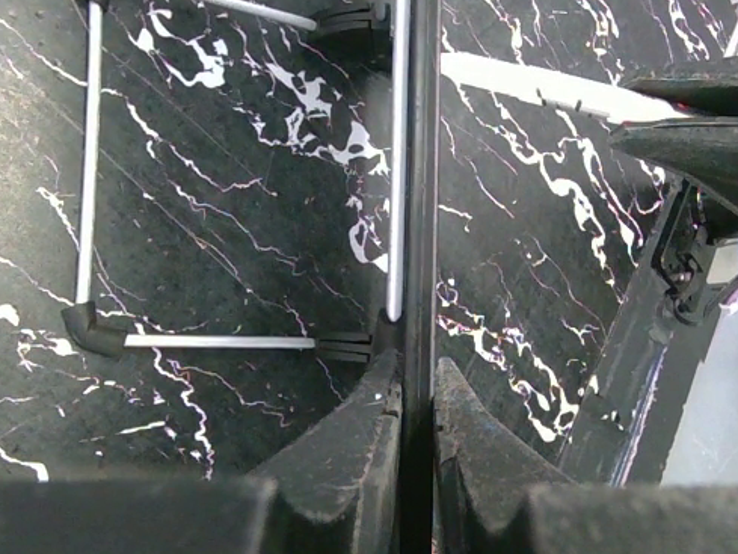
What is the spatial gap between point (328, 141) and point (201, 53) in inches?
2.82

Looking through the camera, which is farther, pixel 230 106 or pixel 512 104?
pixel 512 104

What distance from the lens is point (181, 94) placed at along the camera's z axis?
290 millimetres

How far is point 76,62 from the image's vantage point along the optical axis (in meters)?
0.266

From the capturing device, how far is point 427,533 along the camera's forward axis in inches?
4.27

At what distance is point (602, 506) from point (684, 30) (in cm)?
66.6

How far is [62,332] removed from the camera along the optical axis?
0.834 ft

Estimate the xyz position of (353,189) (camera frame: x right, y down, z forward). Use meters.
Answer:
(-0.007, -0.045, 0.341)

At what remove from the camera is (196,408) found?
0.926 feet

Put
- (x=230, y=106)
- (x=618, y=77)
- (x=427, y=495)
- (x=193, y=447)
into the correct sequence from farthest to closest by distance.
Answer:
(x=618, y=77) → (x=230, y=106) → (x=193, y=447) → (x=427, y=495)

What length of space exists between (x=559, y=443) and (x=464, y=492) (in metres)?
0.382

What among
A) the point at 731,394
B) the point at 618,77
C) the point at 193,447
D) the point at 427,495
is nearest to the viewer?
the point at 427,495

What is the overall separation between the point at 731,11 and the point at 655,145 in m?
0.600

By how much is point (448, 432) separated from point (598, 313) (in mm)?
402

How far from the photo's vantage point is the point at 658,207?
1.735 ft

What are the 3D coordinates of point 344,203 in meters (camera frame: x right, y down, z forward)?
(-0.011, -0.038, 0.337)

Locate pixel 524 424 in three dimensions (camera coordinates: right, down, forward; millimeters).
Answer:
(99, 94, 405)

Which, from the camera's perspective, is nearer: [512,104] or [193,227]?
[193,227]

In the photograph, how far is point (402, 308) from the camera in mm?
118

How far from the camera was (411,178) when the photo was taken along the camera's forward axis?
0.121 m

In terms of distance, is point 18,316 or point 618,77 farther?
point 618,77

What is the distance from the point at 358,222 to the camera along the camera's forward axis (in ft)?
1.120

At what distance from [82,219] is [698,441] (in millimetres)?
512
